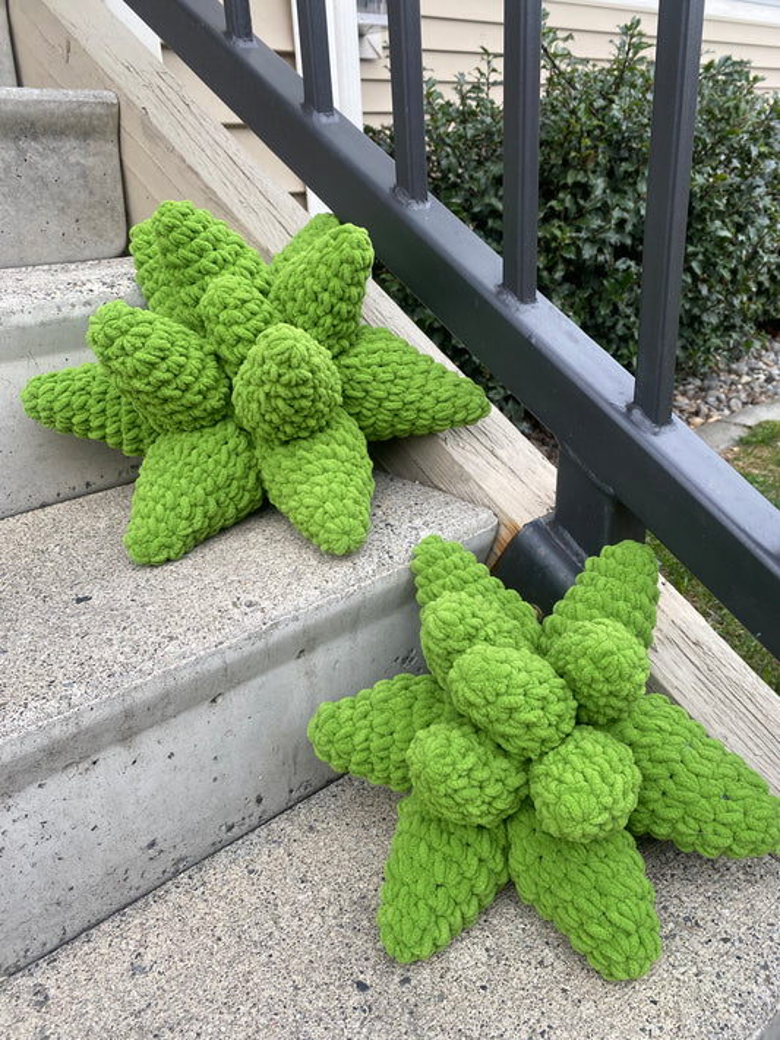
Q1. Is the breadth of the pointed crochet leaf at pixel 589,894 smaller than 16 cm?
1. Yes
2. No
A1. 1

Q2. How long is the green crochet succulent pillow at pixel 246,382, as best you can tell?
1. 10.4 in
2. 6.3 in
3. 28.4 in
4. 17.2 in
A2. 4

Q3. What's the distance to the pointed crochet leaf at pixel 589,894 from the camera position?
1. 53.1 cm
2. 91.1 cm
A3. 2

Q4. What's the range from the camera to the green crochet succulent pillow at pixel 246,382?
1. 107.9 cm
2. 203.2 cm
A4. 1

